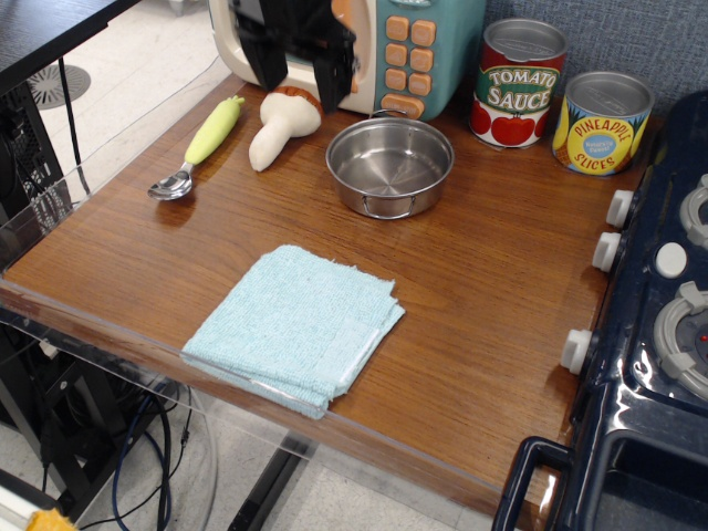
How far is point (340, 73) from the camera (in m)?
0.46
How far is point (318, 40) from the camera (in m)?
0.44
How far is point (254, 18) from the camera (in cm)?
45.8
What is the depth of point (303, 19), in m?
0.44
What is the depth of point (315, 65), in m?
0.45
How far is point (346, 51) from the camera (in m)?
0.44
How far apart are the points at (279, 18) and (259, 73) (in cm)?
6.5
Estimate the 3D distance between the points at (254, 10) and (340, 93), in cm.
8.1
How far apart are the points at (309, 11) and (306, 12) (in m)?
0.002
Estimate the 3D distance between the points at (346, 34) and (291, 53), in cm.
5.1
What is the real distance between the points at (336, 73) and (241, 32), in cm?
7.9
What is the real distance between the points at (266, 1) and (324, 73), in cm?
5.8
